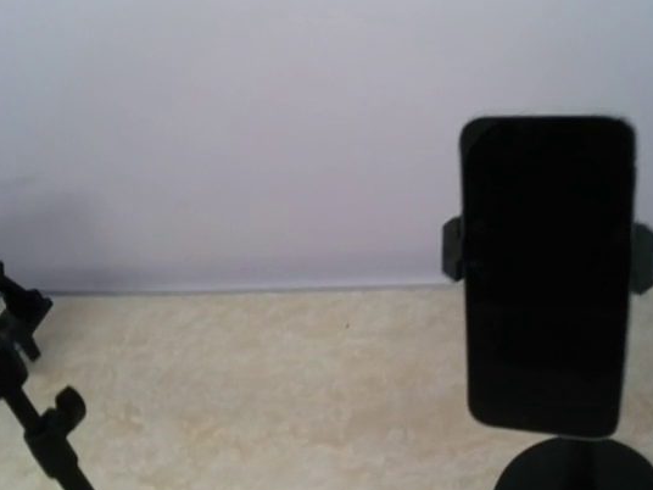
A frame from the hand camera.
Need the closer of the spot at <16, 486> and the spot at <352, 299> to the camera.

The spot at <16, 486>, it seems.

Say how far the spot at <280, 393> is from the spot at <508, 127>.

Looks like 0.375m.

Check: the spot at <480, 402> nearer than 0.11m to camera?

No

The spot at <280, 393> — depth?

I'd say 0.545m.

